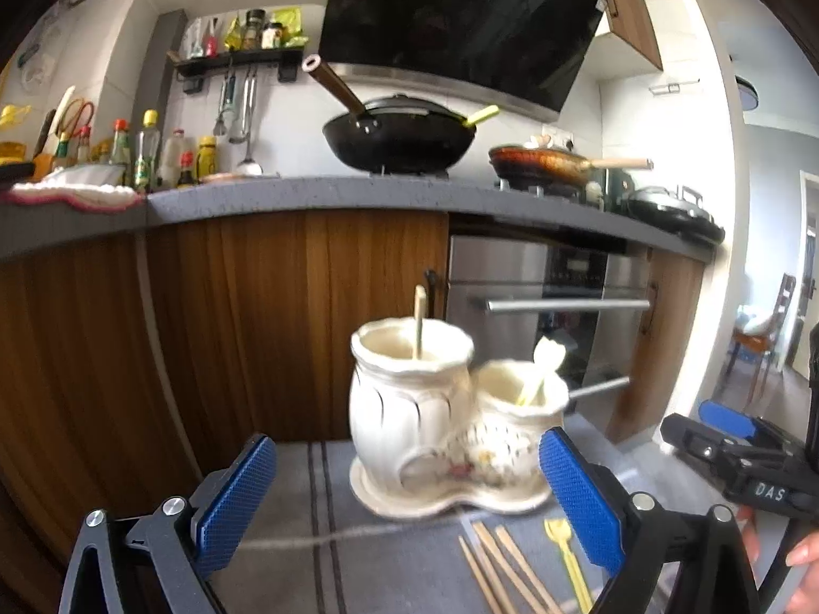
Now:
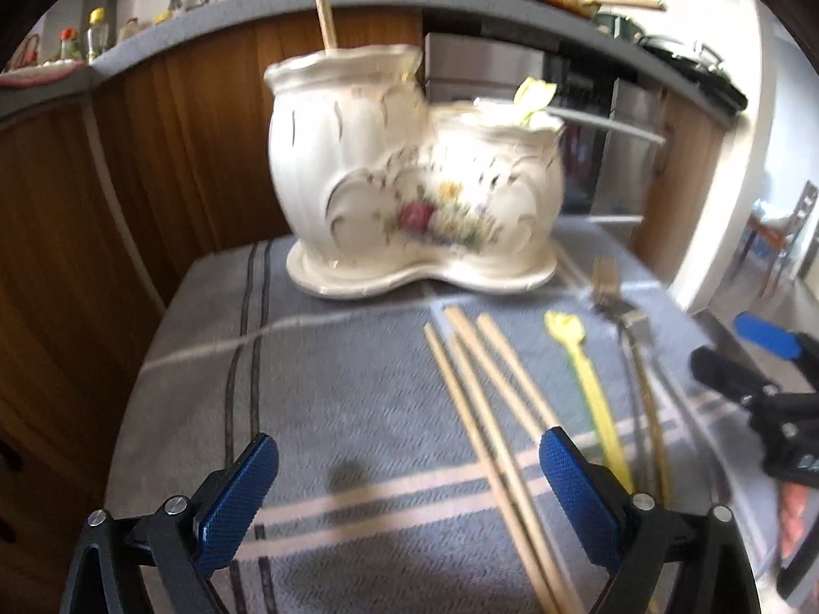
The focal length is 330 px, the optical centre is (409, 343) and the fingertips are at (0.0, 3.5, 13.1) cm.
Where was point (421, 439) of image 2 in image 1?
out of view
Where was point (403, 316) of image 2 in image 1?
[441, 529]
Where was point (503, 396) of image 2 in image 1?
[514, 584]
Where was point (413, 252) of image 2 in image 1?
[453, 486]
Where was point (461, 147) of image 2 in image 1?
[497, 426]
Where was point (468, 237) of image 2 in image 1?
[495, 483]
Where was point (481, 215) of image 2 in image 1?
[505, 471]
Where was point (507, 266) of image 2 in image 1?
[519, 494]
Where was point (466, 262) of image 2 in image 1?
[490, 493]
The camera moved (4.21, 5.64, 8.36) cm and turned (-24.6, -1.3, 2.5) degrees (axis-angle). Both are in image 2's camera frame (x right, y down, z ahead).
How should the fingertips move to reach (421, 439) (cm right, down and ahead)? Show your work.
In image 1: out of view, so can't triangulate
Depth by eye ≈ 14.7 cm
Right of the camera = (x - centre x) · depth / focal length = (421 - 409) · 14.7 / 330 = 0.5 cm
Down from the camera = (y - centre y) · depth / focal length = (439 - 343) · 14.7 / 330 = 4.3 cm
Offset = (right, down, depth) - fingertips = (0.5, 4.3, 14.7) - (0.0, 3.5, 13.1) = (0.5, 0.8, 1.6) cm
Between the fingers? maybe
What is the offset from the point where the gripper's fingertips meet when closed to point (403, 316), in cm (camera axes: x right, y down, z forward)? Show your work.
In image 1: (441, 529)
Lens distortion: too large to triangulate
Depth by eye ≈ 20.5 cm
Right of the camera = (x - centre x) · depth / focal length = (403 - 409) · 20.5 / 330 = -0.4 cm
Down from the camera = (y - centre y) · depth / focal length = (316 - 343) · 20.5 / 330 = -1.7 cm
Offset = (right, down, depth) - fingertips = (-0.4, -1.7, 20.5) - (0.0, 3.5, 13.1) = (-0.4, -5.2, 7.4) cm
Between the fingers? no
